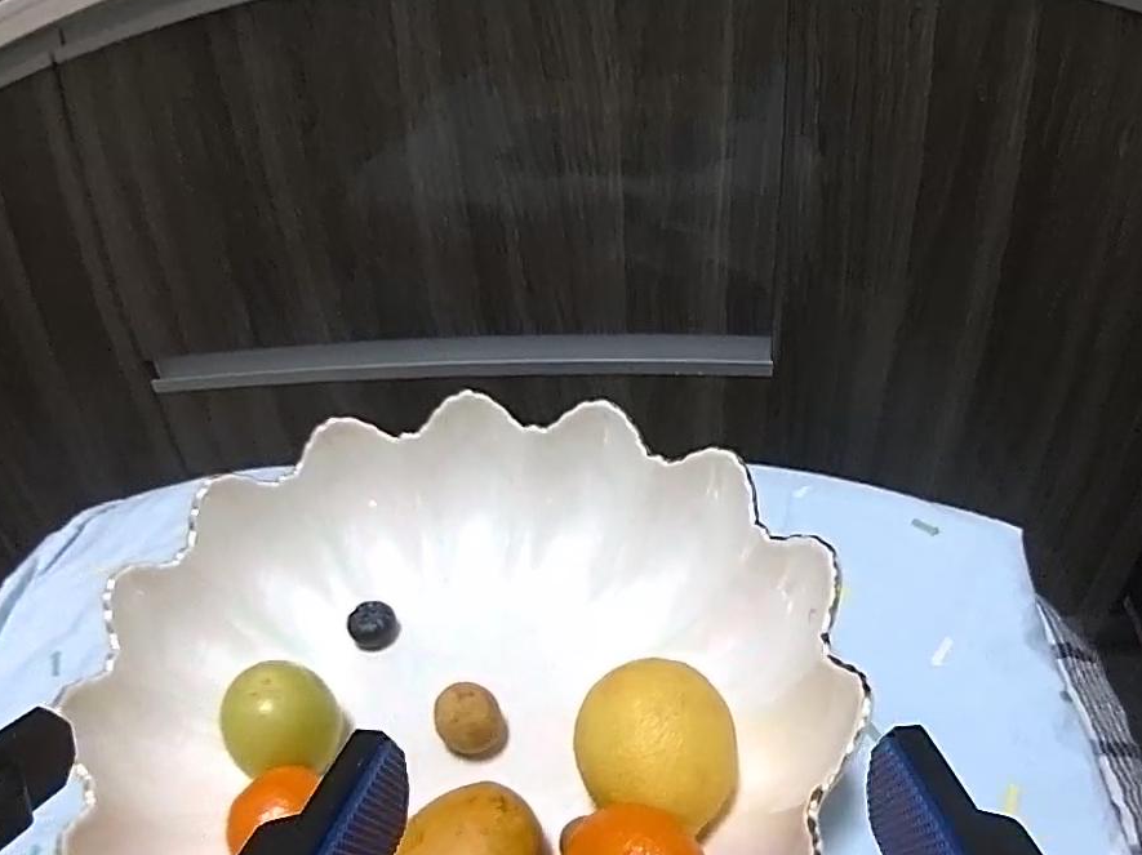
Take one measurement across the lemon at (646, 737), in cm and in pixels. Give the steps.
Real size ≈ 5.4 cm
Edges: (578, 716), (739, 766)
Size in pixels = √((739 - 578)² + (766 - 716)²) = 169 px
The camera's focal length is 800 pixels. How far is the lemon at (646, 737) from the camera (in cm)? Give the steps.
Depth = focal length · real size / size in pixels = 800 · 5.4 / 169 = 25.6 cm
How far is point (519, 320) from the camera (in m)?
0.621
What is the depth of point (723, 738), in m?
0.246
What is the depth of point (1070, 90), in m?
0.452
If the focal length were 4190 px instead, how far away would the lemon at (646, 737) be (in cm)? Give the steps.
Depth = focal length · real size / size in pixels = 4190 · 5.4 / 169 = 133.9 cm
